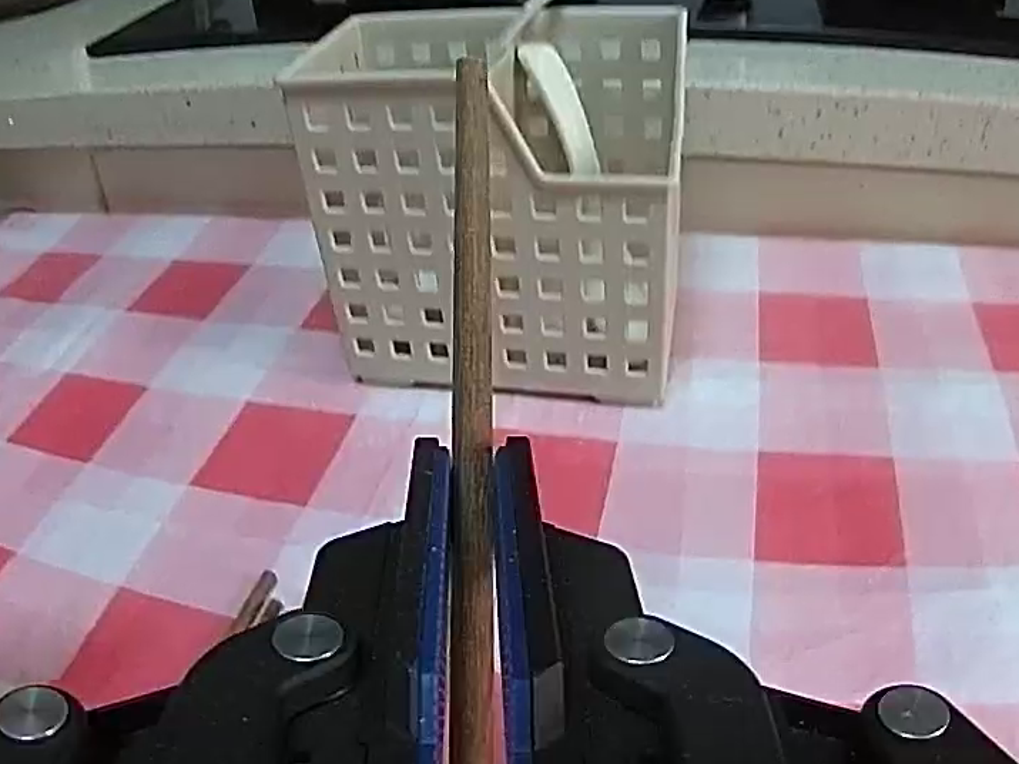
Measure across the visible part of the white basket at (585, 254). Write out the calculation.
Actual size: about 14.4 cm
Edge pixels: (305, 189), (678, 204)
Size in pixels = sqrt((678 - 305)^2 + (204 - 189)^2) = 373 px
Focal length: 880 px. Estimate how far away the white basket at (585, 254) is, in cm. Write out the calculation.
Distance = focal length * actual size / size in pixels = 880 * 14.4 / 373 = 34.0 cm
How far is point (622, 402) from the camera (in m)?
0.361
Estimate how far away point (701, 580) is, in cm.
27.8
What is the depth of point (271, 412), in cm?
38.3
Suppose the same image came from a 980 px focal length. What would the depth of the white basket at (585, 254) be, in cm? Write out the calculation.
Distance = focal length * actual size / size in pixels = 980 * 14.4 / 373 = 37.8 cm
